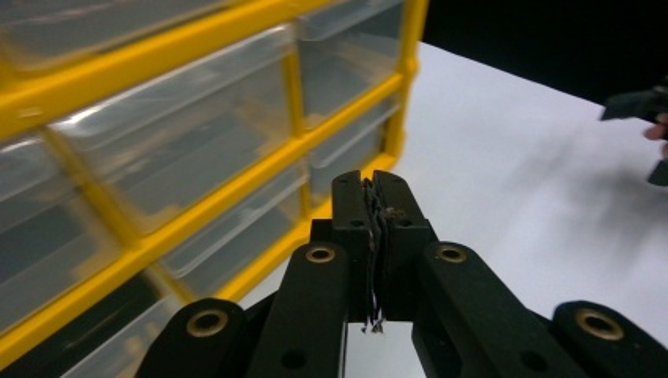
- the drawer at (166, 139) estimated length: 10.9 cm
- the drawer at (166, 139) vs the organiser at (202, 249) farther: The organiser
